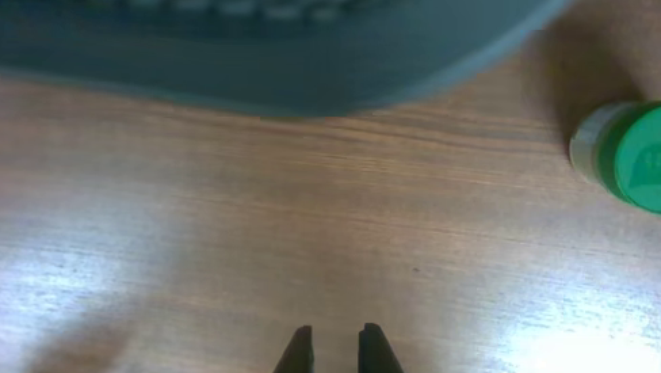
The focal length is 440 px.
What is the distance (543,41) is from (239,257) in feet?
1.02

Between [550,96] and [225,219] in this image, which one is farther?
[225,219]

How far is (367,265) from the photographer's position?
38.5cm

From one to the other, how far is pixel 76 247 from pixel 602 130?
0.47m

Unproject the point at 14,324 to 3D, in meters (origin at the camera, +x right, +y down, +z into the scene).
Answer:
(-0.337, 0.147, 0.474)

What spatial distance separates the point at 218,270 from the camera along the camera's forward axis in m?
0.41

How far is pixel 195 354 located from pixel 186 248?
0.362 feet

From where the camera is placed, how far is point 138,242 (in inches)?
16.68

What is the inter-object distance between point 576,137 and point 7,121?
50.1cm

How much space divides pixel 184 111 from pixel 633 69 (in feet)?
1.17

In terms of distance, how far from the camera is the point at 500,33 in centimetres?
7.5

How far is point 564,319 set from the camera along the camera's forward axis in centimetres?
36.2

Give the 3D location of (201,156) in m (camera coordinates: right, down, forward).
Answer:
(-0.114, -0.026, 0.394)

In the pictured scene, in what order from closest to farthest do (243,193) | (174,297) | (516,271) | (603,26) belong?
(603,26), (516,271), (243,193), (174,297)

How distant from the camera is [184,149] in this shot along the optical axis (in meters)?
0.40

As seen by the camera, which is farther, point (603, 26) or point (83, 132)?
point (83, 132)

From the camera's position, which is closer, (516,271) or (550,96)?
(550,96)

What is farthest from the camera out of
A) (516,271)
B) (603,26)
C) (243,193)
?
(243,193)

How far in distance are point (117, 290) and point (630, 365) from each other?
473mm

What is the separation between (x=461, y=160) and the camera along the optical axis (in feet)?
1.15

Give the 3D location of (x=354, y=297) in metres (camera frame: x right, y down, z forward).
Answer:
(0.022, 0.099, 0.393)

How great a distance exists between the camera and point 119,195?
41.8cm

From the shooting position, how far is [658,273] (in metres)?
0.34
